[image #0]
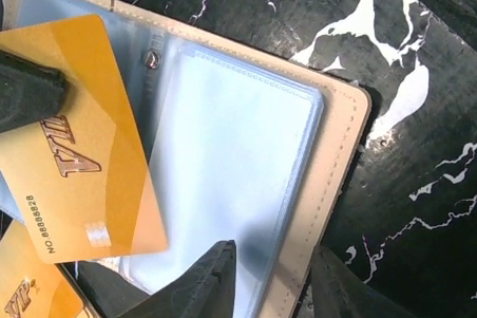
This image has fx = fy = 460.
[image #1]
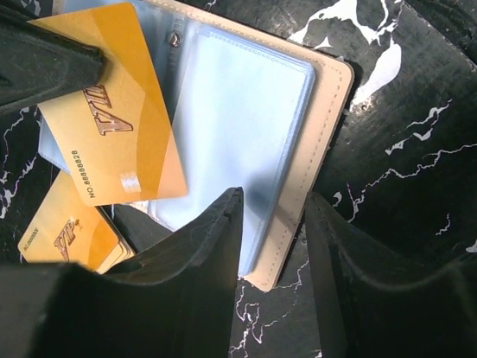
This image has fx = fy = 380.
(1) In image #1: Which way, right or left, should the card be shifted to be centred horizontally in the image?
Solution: Right.
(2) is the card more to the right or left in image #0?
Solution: Left.
